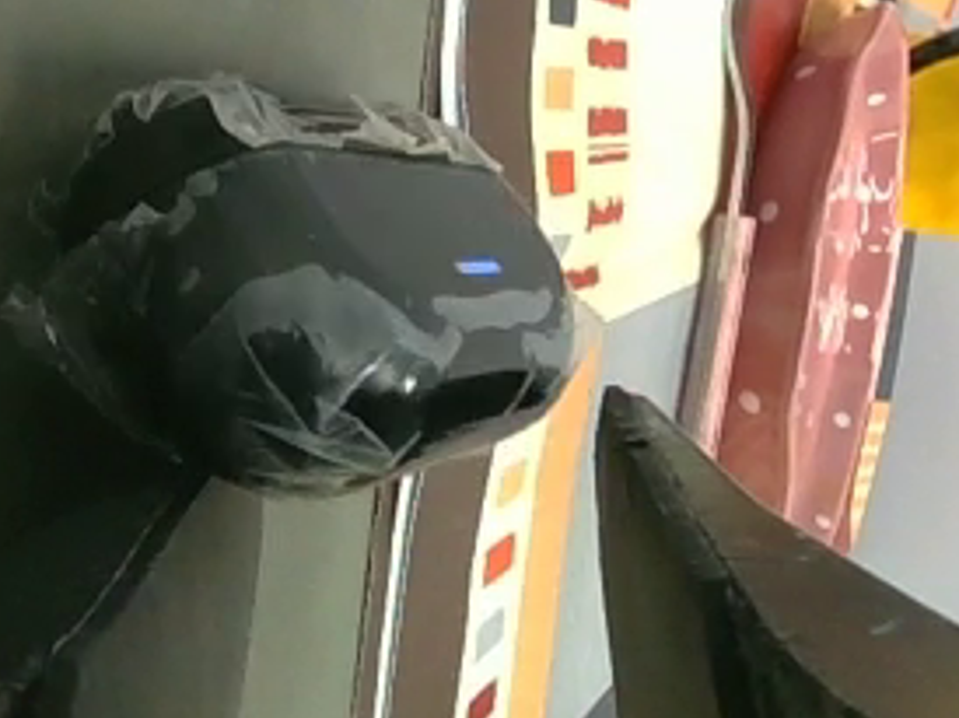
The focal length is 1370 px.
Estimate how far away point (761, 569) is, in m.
0.096
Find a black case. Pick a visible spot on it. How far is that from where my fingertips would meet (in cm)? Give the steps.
Where the fingertips would meet: pixel (418, 427), depth ~ 14.9 cm
Black case: pixel (306, 320), depth ~ 10.5 cm
Forward = object depth - fingertip depth = 10.5 - 14.9 = -4.4 cm
Right of the fingertips ~ -0.9 cm
Down from the fingertips ~ -1.4 cm
Distance = sqrt(forward**2 + right**2 + down**2) = sqrt((-4.4)**2 + (-0.9)**2 + (-1.4)**2) = 4.7 cm
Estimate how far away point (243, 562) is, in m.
0.151
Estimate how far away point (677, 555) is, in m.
0.102
